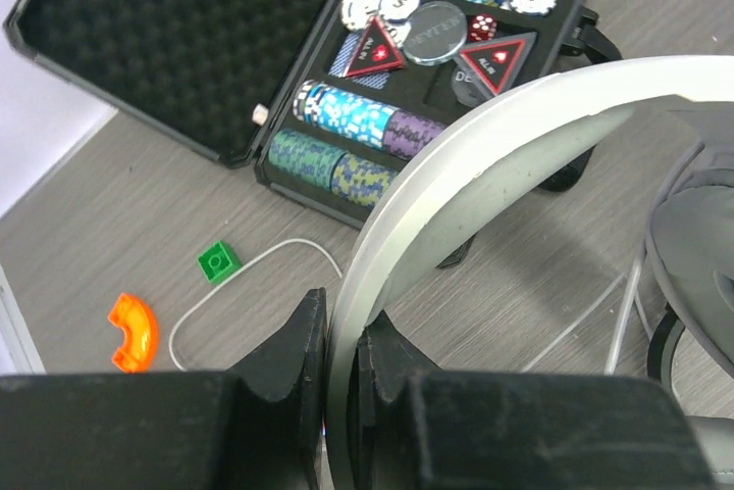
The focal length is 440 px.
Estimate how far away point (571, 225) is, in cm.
37.6
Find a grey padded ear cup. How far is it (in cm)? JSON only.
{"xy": [714, 224], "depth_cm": 13.1}
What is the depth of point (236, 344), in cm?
44.4
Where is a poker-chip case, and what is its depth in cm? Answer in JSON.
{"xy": [186, 60], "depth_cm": 40.1}
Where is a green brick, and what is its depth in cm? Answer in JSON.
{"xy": [218, 260], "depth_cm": 45.1}
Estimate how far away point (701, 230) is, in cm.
13.4
